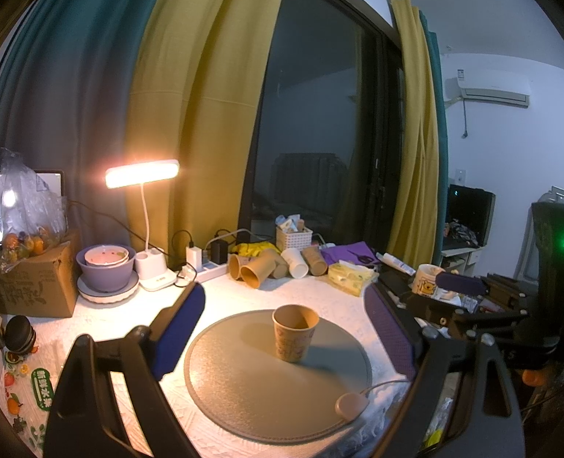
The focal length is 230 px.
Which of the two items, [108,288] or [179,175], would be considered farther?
[179,175]

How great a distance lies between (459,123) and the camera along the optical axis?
1469mm

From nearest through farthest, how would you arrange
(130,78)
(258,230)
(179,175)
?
(130,78)
(179,175)
(258,230)

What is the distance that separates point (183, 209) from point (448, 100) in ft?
7.965

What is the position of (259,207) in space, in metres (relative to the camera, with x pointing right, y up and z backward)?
(-0.082, 0.079, -0.806)

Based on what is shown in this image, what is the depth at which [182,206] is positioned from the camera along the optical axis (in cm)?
56.8

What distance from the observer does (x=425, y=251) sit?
1099 mm

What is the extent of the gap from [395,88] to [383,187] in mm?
659

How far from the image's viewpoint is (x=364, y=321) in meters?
0.449

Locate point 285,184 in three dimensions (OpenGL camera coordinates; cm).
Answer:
(1.5, 17.6, -87.9)

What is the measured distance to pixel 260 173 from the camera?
77.1 centimetres

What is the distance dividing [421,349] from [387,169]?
1.286 m

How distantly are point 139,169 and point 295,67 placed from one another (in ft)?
2.528

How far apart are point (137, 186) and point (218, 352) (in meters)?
0.411

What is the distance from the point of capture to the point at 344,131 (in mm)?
1106

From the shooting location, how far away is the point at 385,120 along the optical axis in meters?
1.098

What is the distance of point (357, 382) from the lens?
0.276 m

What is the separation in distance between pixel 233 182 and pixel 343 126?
77.4cm

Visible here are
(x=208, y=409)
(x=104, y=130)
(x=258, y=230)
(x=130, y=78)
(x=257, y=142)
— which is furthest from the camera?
(x=258, y=230)

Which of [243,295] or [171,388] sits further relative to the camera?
[243,295]

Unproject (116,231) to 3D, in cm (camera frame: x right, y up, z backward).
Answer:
(-43.2, -0.7, -46.8)

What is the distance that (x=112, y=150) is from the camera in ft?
1.292

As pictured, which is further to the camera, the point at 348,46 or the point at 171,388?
the point at 348,46
